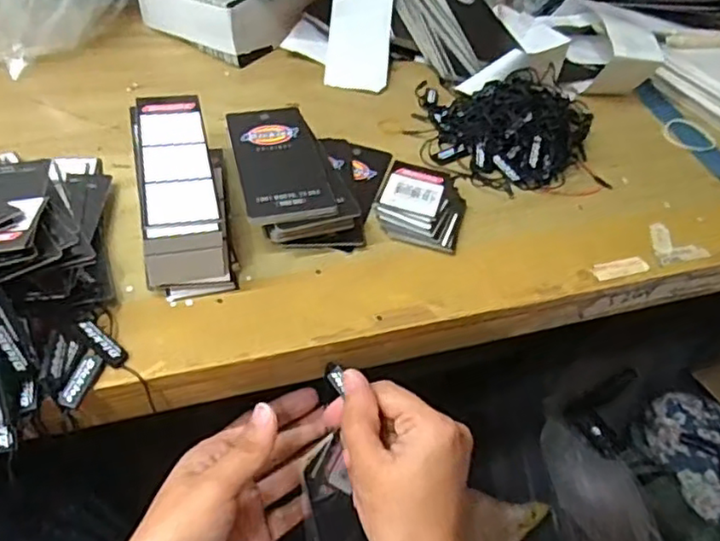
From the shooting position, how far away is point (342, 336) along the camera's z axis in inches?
13.24

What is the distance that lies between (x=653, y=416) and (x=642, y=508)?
0.455 ft

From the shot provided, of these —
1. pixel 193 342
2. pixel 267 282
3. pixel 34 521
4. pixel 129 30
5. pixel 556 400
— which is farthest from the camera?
pixel 556 400

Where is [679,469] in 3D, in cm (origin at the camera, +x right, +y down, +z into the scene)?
(41.6, 25.9, 86.9)

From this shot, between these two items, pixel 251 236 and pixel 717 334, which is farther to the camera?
pixel 717 334

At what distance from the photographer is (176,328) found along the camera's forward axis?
324mm

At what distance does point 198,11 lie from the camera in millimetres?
498

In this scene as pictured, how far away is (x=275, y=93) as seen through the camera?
1.604 feet

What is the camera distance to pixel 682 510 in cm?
80.8

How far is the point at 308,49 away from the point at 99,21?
0.561ft

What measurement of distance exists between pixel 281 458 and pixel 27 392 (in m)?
0.13

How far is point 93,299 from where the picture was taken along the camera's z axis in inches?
12.39

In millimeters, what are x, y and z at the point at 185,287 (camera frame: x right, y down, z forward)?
(-93, 9, 341)

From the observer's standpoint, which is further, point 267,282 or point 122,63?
point 122,63

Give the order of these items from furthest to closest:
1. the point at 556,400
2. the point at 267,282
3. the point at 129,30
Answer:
the point at 556,400, the point at 129,30, the point at 267,282

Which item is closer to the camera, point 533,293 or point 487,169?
point 533,293

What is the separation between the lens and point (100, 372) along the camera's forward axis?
29.6 cm

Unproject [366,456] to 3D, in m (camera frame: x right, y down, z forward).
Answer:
(0.003, 0.088, 0.308)

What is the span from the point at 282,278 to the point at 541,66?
284 millimetres

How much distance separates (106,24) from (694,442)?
2.767ft

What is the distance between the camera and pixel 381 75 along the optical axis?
512 mm

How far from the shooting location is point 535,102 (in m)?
0.45

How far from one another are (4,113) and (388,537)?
0.37 metres
